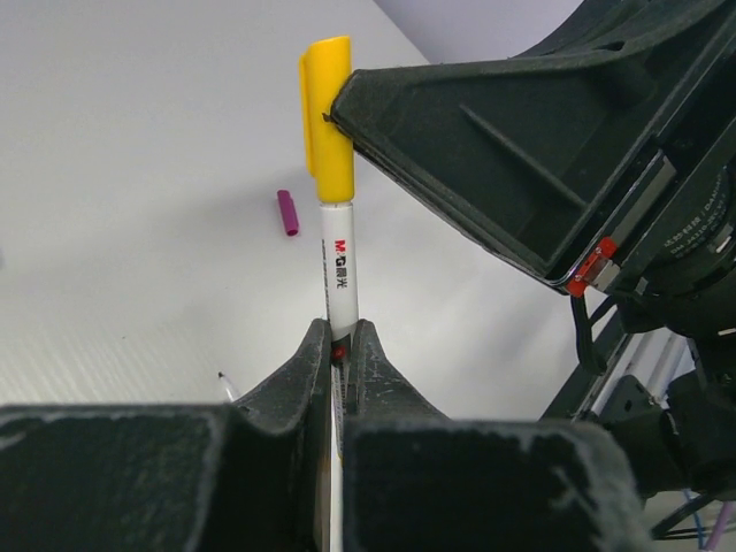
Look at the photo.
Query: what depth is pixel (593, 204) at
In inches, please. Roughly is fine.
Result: 5
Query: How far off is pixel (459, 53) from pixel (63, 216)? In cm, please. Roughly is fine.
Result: 57
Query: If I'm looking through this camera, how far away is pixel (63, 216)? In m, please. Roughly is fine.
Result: 0.31
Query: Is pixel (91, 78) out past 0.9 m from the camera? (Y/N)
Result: N.
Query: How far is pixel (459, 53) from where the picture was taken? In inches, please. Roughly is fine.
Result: 26
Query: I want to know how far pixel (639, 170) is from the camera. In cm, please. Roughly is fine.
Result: 13
